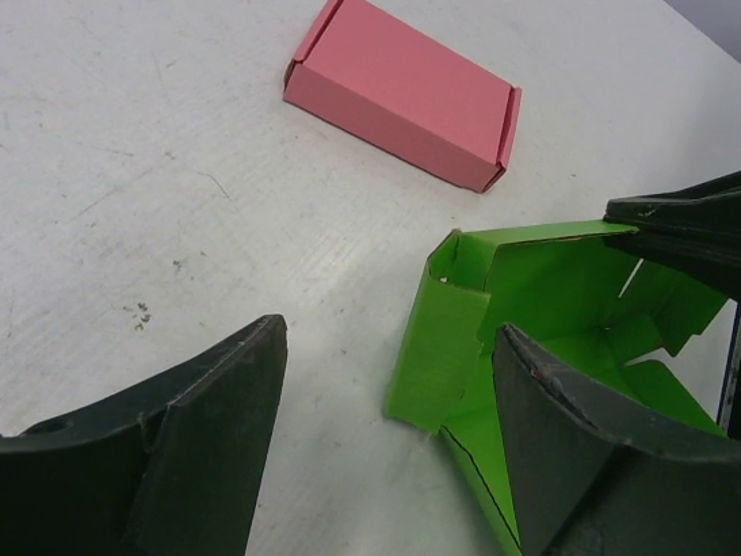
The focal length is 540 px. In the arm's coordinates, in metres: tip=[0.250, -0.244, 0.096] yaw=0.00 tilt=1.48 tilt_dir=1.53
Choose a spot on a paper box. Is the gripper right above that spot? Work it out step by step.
Paper box: pixel (602, 308)
Where the gripper would land: (311, 418)
Gap right in the picture: about 0.140 m
Gap up in the picture: about 0.070 m
Picture right, in the arm's axes = (cos(yaw), sin(yaw)) = (cos(0.00), sin(0.00)) = (1.000, 0.000)
Picture up, in the arm's axes = (-sin(yaw), cos(yaw)) = (0.000, 1.000)
Move = gap right * picture right + gap up * picture up = 0.140 * (1.000, 0.000) + 0.070 * (0.000, 1.000) = (0.140, 0.070) m
New position = tip + move = (0.250, -0.244) + (0.140, 0.070) = (0.390, -0.174) m
Distance to move = sqrt(0.140^2 + 0.070^2) = 0.157 m
Lined up (within 0.02 m)? 0.157 >= 0.02, so no
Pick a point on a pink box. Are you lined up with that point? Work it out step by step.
Pink box: pixel (363, 71)
Where the gripper would land: (311, 418)
Gap right in the picture: about -0.001 m
Gap up in the picture: about 0.181 m
Picture right, in the arm's axes = (cos(yaw), sin(yaw)) = (cos(0.00), sin(0.00)) = (1.000, 0.000)
Picture up, in the arm's axes = (-sin(yaw), cos(yaw)) = (0.000, 1.000)
Move = gap right * picture right + gap up * picture up = -0.001 * (1.000, 0.000) + 0.181 * (0.000, 1.000) = (-0.001, 0.181) m
New position = tip + move = (0.250, -0.244) + (-0.001, 0.181) = (0.249, -0.063) m
Distance to move = sqrt((-0.001)^2 + 0.181^2) = 0.181 m
Lined up (within 0.02 m)? 0.181 >= 0.02, so no
